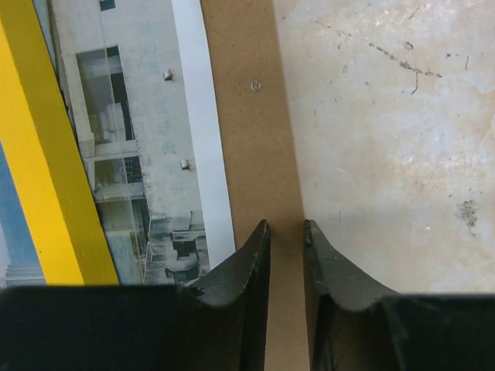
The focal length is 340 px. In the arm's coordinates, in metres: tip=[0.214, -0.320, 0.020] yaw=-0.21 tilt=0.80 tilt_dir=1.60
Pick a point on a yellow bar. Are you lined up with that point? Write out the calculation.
Yellow bar: at (1, 22)
Going straight down, the gripper lands at: (289, 227)
Offset right in the image ~ -0.124 m
Offset up in the image ~ 0.089 m
Image right, in the arm's axes = (cos(yaw), sin(yaw)) = (cos(-0.21), sin(-0.21)) = (0.978, -0.208)
Image up, in the arm's axes = (-sin(yaw), cos(yaw)) = (0.208, 0.978)
Move = offset right * image right + offset up * image up = -0.124 * (0.978, -0.208) + 0.089 * (0.208, 0.978) = (-0.103, 0.113) m
Goal = tip + move = (0.214, -0.320) + (-0.103, 0.113) = (0.111, -0.207) m
Distance to move = sqrt((-0.103)**2 + 0.113**2) = 0.153 m
Lined up (within 0.02 m)? 0.153 >= 0.02, so no
